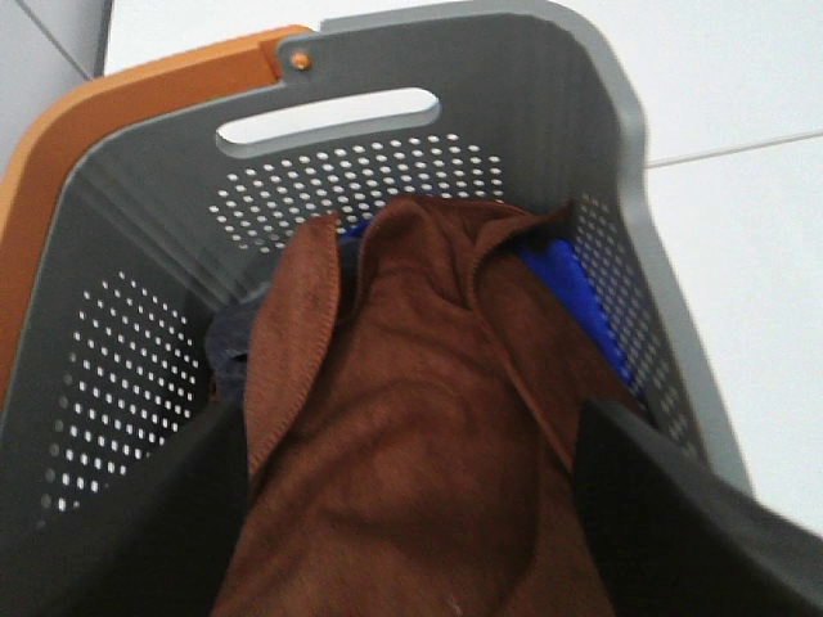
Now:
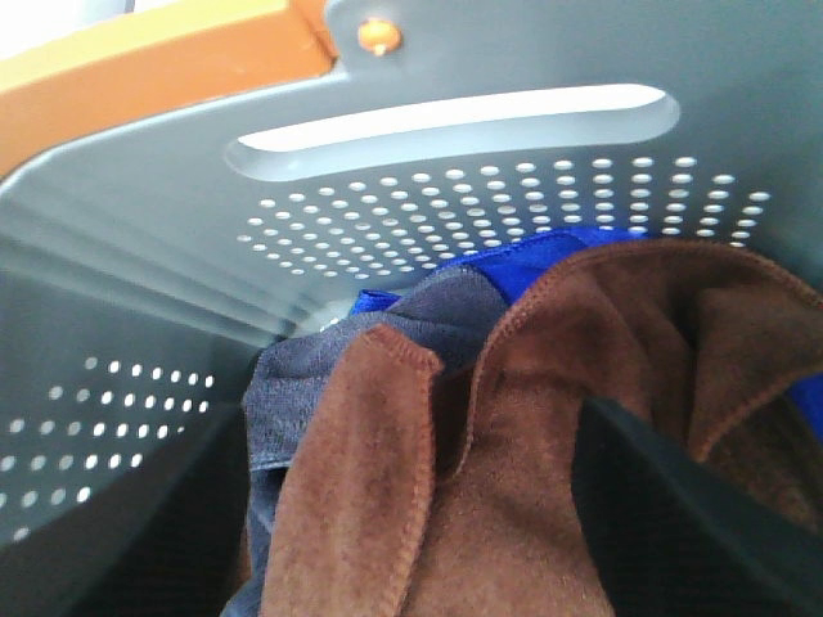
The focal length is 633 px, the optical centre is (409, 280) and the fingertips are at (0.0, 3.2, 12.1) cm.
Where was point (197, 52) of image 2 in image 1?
[212, 70]
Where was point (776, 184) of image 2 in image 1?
[499, 149]
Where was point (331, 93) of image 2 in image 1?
[275, 95]
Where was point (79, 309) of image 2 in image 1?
[117, 239]
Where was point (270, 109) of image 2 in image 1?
[244, 105]
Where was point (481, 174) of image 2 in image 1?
[354, 151]
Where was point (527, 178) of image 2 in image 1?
[379, 154]
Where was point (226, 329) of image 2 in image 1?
[194, 288]
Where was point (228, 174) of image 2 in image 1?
[212, 151]
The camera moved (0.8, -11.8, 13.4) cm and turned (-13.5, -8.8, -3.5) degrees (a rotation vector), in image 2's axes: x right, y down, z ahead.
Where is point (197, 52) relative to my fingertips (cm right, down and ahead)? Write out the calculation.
Match in image 1: (212, 70)
Lens distortion: small
With the camera's turn undone = (212, 70) rotated by (13.5, 8.8, 3.5) degrees = (317, -112)
Shift in y = -112 - 52 = -164 px
Pixels from centre = -112 - 280 = -392 px
Depth = (focal length · move down - pixels from centre · move ahead) / shift = (633 · (-11.8) - (-392) · 13.4) / (-164) = (-7469.4 - (-5252.8)) / (-164) = -2216.6 / (-164) = 13.5 cm
Right of the camera = (x - centre x) · depth / focal length = (197 - 409) · 13.5 / 633 = -4.5 cm
Down from the camera = (y - centre y) · depth / focal length = (52 - 280) · 13.5 / 633 = -4.9 cm
From the fingertips = (right, down, depth) - fingertips = (-4.5, -4.9, 13.5) - (0.0, 3.2, 12.1) = (-4.5, -8.1, 1.4) cm
Between the fingers? no
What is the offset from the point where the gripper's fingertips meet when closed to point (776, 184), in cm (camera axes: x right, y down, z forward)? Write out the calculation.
Match in image 1: (499, 149)
Lens distortion: small
With the camera's turn undone = (499, 149) rotated by (13.5, 8.8, 3.5) degrees = (628, -17)
Shift in y = -17 - 184 = -201 px
Pixels from centre = -17 - 280 = -297 px
Depth = (focal length · move down - pixels from centre · move ahead) / shift = (633 · (-11.8) - (-297) · 13.4) / (-201) = (-7469.4 - (-3979.8)) / (-201) = -3489.6 / (-201) = 17.4 cm
Right of the camera = (x - centre x) · depth / focal length = (776 - 409) · 17.4 / 633 = 10.1 cm
Down from the camera = (y - centre y) · depth / focal length = (184 - 280) · 17.4 / 633 = -2.6 cm
From the fingertips = (right, down, depth) - fingertips = (10.1, -2.6, 17.4) - (0.0, 3.2, 12.1) = (10.1, -5.8, 5.3) cm
Between the fingers? no
